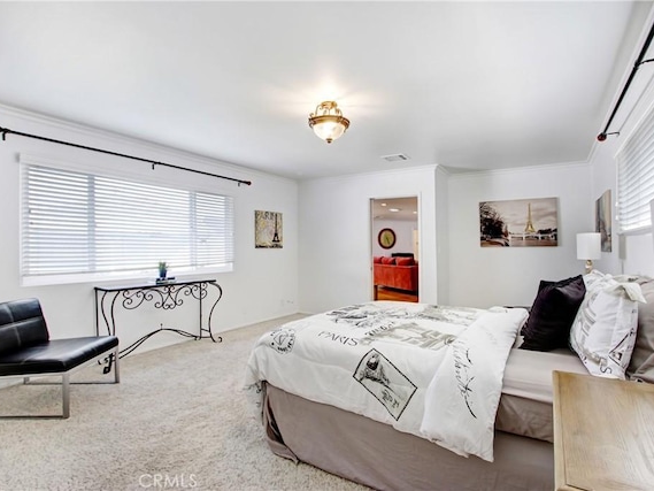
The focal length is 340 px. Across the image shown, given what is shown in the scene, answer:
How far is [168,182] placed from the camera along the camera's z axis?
14.1ft

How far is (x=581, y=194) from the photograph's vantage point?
466 cm

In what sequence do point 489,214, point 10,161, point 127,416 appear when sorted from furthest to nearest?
point 489,214
point 10,161
point 127,416

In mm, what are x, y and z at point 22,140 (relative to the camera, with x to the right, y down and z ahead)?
(-2711, -934, 3181)

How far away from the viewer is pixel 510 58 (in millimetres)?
2121

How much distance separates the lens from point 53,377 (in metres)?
3.21

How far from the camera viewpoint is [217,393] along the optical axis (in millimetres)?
2798

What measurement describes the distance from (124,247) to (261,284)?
2.11 meters

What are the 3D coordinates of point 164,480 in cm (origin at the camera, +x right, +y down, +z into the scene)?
(-81, 118, 177)

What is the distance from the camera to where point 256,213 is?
216 inches

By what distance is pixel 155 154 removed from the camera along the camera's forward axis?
415 cm

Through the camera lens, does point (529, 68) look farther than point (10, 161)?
No

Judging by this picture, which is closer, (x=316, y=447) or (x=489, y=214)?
(x=316, y=447)

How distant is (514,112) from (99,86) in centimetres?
335

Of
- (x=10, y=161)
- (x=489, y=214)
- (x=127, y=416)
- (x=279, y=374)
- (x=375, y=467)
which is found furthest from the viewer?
(x=489, y=214)

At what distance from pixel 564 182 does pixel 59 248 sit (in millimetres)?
6143

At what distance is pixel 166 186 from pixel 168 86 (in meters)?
1.92

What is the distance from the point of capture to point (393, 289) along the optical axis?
28.1ft

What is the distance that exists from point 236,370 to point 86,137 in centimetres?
277

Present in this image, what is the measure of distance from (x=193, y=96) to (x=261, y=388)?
223 cm

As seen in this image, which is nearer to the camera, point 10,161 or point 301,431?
point 301,431

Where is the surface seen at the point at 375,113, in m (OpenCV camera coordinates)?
(0.43, -1.17, 3.04)

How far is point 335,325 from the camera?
2.21 metres
